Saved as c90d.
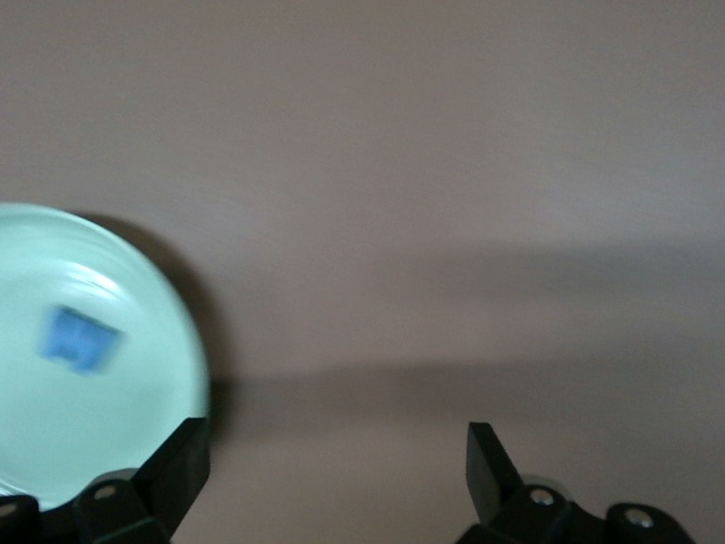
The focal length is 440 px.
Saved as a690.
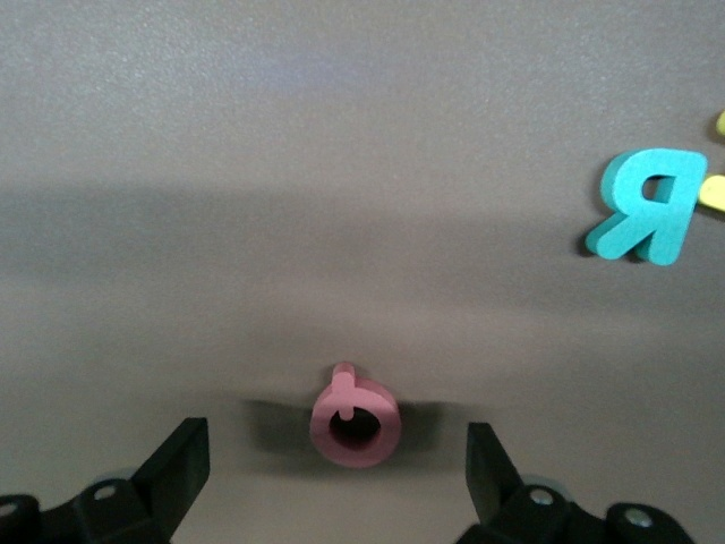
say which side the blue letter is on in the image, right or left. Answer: right
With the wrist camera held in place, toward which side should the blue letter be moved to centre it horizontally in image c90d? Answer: right
